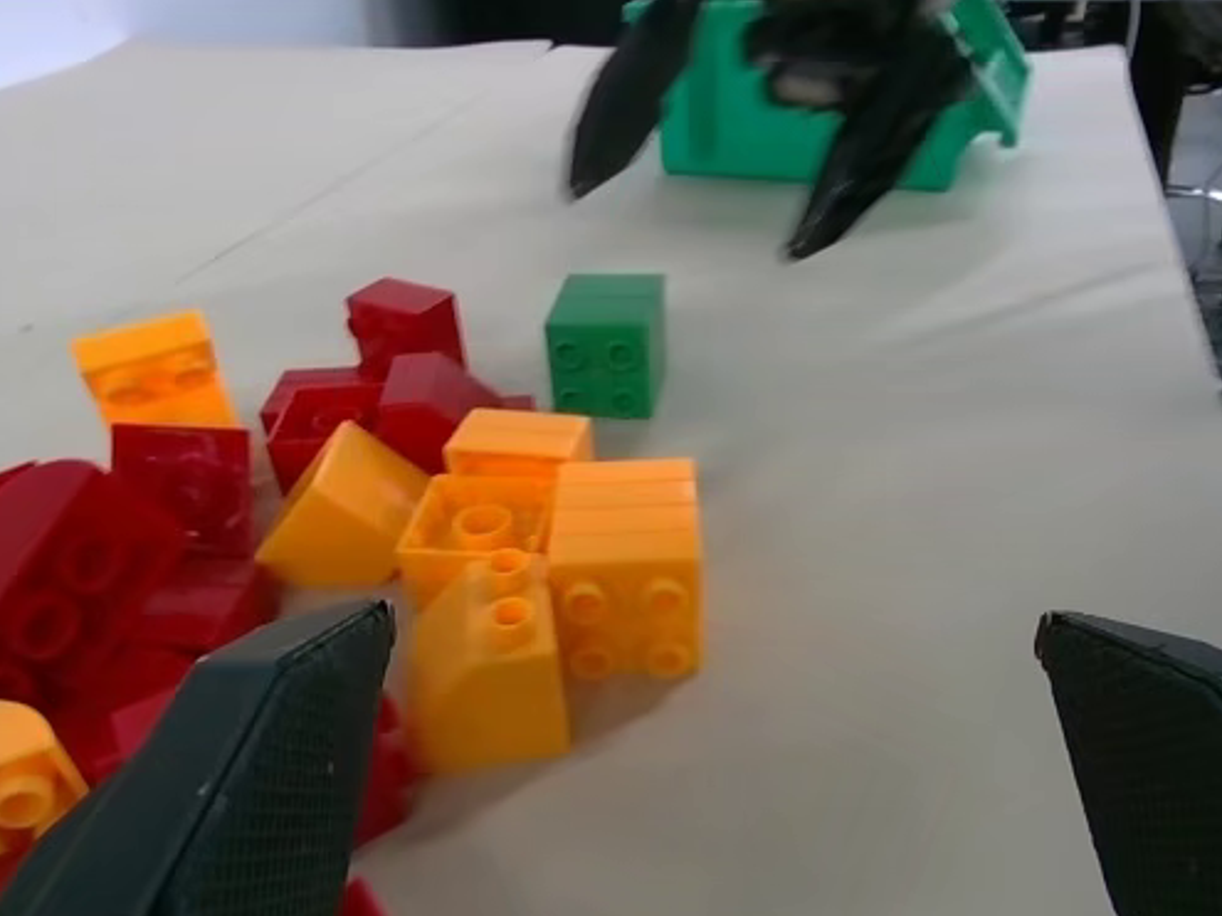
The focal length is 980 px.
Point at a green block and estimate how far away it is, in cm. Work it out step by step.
Position in the image: (608, 317)
Endpoints: (606, 275), (606, 416)
Span in pixels = 416 − 275 = 141 px
Actual span ≈ 4.3 cm
Depth = focal length × actual span / span in pixels = 980 × 4.3 / 141 = 29.9 cm
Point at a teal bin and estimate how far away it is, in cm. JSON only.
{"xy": [724, 129], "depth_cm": 43.4}
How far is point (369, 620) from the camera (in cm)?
9.6
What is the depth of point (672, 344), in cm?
32.0
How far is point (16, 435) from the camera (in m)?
0.306
